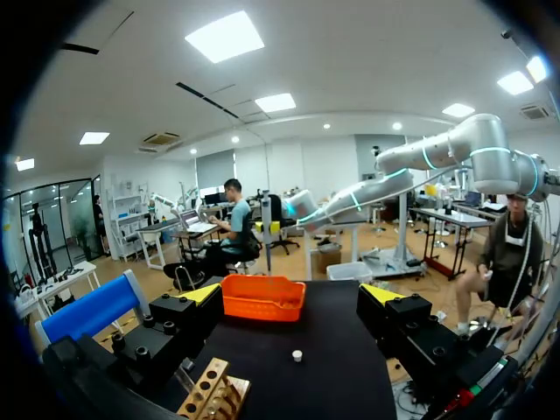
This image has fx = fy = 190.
Q1. How far is pixel (175, 250) from where the picture was taken?
A) 11.8 feet
B) 8.0 feet
A1. A)

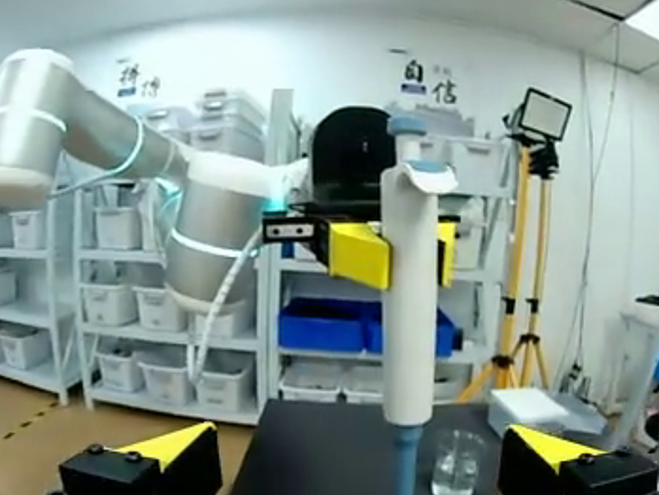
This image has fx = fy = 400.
Q2. How far is pixel (327, 458) from where the picture was taken?
A) 0.8 feet
B) 0.5 feet
C) 1.8 feet
D) 1.2 feet
A2. C)

